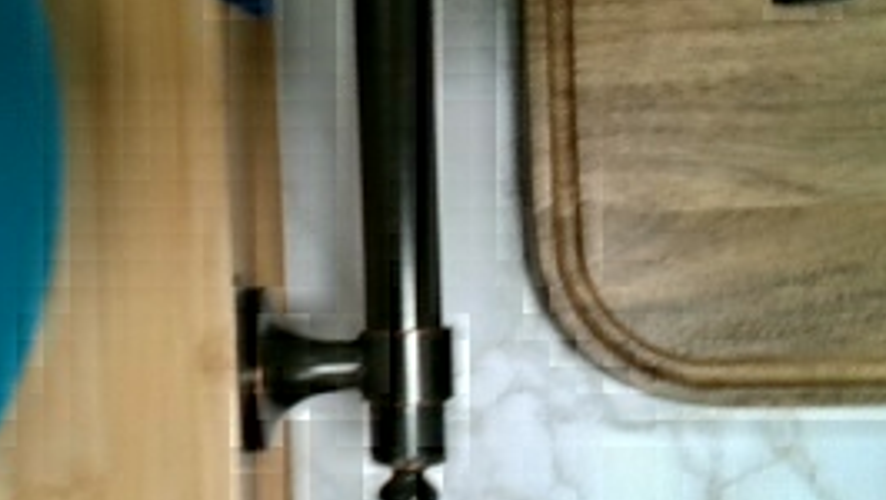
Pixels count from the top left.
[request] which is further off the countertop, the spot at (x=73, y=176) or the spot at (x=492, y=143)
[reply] the spot at (x=73, y=176)
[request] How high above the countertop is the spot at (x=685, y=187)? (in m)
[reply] about 0.015 meters
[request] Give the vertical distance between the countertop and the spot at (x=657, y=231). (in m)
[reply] about 0.015 meters
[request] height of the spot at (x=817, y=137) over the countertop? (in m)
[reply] about 0.015 meters
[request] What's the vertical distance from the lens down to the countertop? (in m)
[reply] about 0.355 meters
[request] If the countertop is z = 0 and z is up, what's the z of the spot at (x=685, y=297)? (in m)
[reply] about 0.016 meters
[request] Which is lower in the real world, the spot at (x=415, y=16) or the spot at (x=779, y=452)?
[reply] the spot at (x=779, y=452)
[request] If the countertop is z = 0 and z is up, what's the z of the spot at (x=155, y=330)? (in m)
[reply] about 0.128 meters
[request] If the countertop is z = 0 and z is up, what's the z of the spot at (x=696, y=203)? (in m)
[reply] about 0.015 meters
